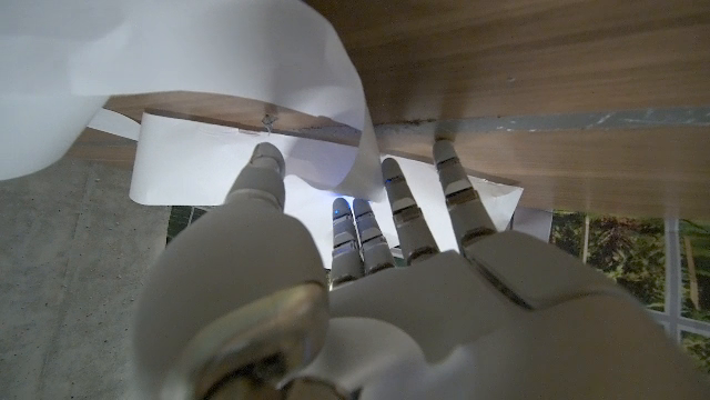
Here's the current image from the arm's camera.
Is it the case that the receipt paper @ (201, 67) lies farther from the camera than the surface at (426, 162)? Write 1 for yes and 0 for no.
0

